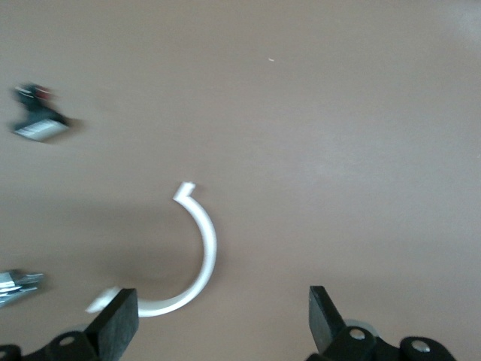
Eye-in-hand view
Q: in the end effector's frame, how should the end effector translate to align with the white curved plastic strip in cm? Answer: left by 10.9 centimetres, down by 11.4 centimetres
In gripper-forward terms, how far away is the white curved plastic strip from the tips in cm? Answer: 19.4 centimetres
